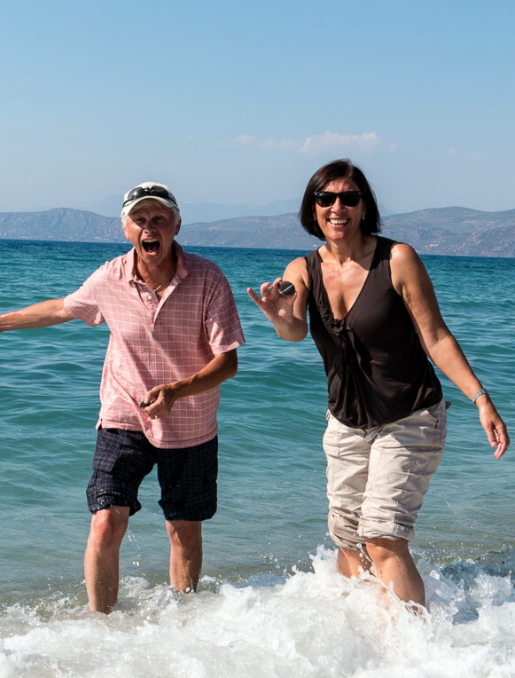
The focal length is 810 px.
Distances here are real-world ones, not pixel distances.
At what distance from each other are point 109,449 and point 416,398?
1.47m

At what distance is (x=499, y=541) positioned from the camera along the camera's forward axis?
19.1 ft

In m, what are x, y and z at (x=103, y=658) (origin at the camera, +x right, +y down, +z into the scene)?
(-0.67, 1.38, 3.47)

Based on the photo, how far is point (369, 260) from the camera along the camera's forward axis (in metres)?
3.63

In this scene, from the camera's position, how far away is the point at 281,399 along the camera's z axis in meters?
10.1

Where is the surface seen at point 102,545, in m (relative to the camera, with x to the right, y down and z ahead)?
(-0.74, 0.98, 3.84)

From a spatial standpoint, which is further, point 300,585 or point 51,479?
point 51,479

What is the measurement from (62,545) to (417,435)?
9.24 feet

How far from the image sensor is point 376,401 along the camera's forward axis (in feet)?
12.0

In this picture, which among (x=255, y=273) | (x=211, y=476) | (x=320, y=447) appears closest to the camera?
(x=211, y=476)

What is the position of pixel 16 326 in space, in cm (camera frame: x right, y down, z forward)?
(-122, -6, 408)

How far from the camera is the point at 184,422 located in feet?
12.8

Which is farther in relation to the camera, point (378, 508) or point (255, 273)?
point (255, 273)

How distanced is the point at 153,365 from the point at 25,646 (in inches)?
54.6

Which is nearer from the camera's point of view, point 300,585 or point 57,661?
point 57,661

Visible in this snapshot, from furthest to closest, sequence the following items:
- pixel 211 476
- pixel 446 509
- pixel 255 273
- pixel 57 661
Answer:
pixel 255 273 → pixel 446 509 → pixel 211 476 → pixel 57 661

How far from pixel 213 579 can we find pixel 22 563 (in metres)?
1.20

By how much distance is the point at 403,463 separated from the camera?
3.62 m

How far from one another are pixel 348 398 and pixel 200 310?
0.80 metres

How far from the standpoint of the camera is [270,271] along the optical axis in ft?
169

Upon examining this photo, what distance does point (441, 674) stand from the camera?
11.4 ft

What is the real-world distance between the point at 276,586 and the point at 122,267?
6.38 feet

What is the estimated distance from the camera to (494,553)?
551cm
